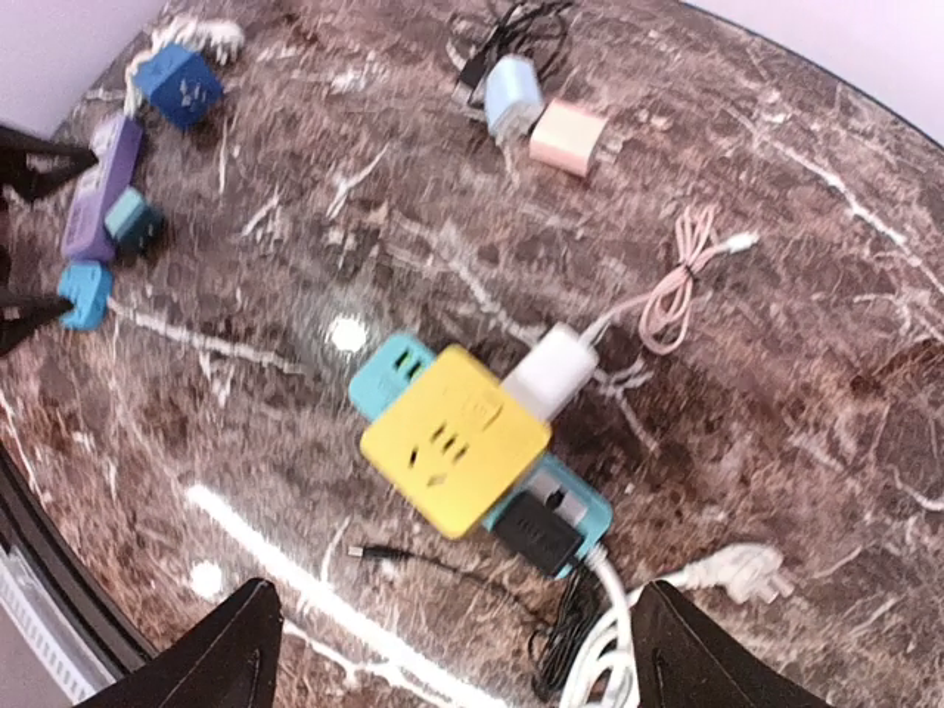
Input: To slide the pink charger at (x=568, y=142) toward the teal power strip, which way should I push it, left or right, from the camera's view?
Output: left
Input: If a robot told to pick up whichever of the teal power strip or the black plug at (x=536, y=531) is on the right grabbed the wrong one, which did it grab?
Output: the teal power strip
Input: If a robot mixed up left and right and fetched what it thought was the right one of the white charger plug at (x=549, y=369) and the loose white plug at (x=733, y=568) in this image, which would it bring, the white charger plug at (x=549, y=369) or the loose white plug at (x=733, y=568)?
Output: the white charger plug
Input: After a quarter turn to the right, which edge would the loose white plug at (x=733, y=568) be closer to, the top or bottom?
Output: bottom
